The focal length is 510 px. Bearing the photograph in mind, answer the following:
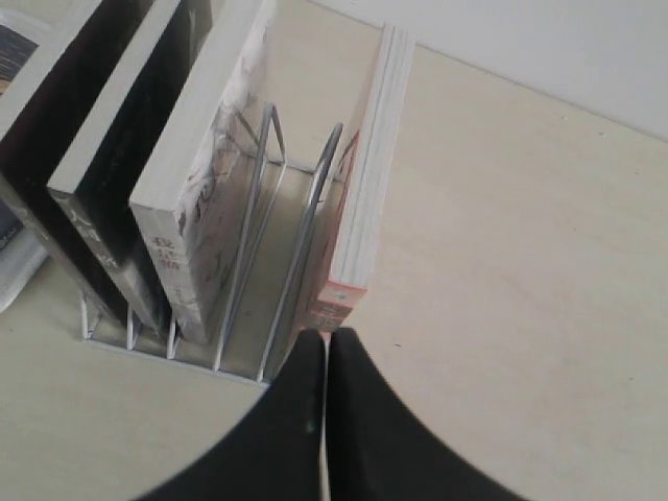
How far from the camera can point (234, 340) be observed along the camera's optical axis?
1.277 ft

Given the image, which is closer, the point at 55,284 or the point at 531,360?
the point at 55,284

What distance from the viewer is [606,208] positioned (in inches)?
20.04

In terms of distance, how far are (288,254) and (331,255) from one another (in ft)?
0.751

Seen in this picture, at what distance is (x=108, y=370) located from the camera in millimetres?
364

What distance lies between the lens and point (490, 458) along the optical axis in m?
0.382

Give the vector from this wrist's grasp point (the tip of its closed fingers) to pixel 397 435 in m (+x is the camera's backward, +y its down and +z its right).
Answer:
(0.045, -0.002, 0.010)

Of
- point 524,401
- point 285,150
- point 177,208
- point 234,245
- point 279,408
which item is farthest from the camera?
point 285,150

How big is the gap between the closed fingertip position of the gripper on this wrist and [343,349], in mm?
18

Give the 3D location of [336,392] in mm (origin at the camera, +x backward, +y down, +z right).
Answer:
(-94, 30, 1)

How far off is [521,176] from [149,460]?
1.327ft

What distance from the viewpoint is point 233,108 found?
0.245m

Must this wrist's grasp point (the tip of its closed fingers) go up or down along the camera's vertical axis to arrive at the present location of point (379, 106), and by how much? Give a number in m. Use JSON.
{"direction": "up", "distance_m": 0.089}

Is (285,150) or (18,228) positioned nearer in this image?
(18,228)

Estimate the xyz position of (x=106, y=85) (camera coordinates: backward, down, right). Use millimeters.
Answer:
(-217, -61, -94)

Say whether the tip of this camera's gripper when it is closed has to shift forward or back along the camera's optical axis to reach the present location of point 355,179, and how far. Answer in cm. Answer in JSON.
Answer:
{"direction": "forward", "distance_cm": 9.7}

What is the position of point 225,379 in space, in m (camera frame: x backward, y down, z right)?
(-0.375, 0.109, -0.077)

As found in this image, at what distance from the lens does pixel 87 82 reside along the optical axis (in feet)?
0.791

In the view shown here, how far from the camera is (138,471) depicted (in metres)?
0.340

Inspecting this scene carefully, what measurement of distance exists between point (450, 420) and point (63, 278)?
1.013ft

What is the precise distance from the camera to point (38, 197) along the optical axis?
0.224m

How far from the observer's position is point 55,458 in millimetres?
335

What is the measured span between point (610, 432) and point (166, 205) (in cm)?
38.9

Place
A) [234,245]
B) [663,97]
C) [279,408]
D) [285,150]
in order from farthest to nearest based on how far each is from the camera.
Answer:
[663,97]
[285,150]
[234,245]
[279,408]

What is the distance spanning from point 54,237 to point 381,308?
0.829 ft

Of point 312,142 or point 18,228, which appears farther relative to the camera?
point 312,142

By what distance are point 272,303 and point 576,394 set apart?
254 millimetres
